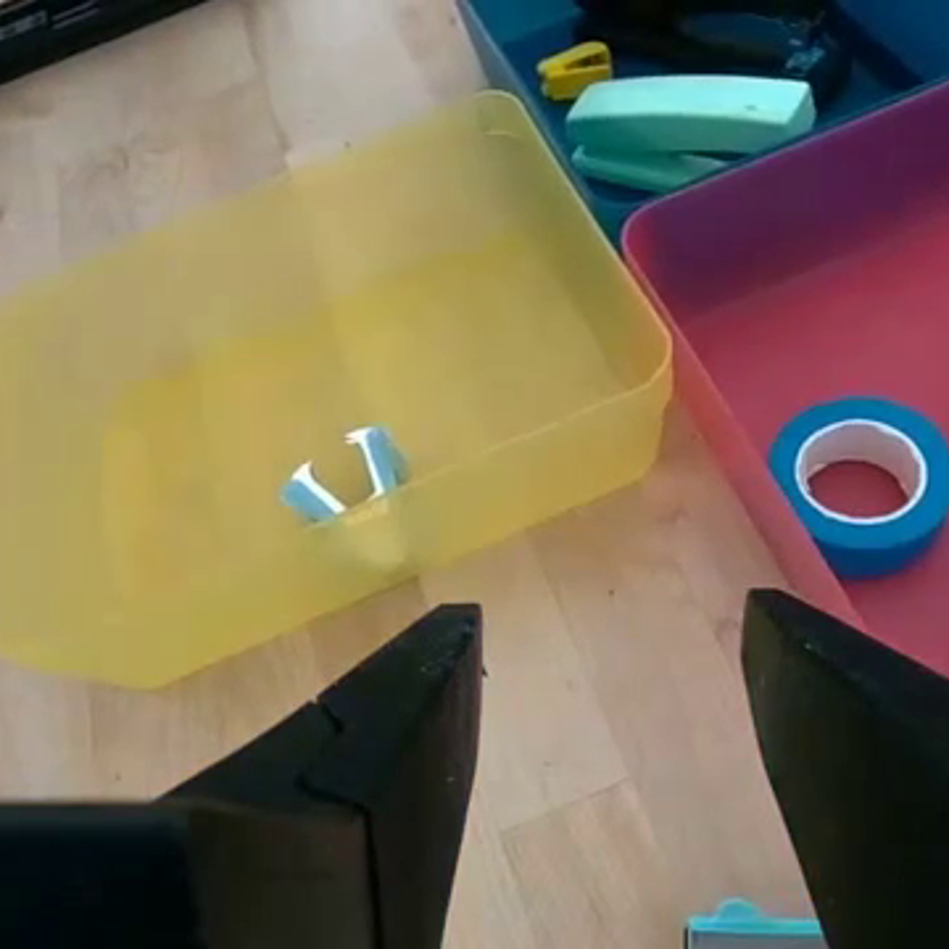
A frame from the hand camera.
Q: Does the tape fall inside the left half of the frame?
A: no
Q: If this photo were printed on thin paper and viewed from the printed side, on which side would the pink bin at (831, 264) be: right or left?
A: right
